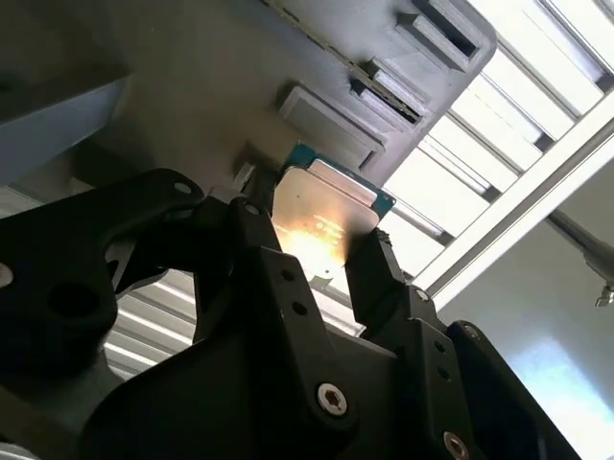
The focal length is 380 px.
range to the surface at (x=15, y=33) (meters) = 0.18
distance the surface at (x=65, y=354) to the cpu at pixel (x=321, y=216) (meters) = 0.10
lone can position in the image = can't see any lone can
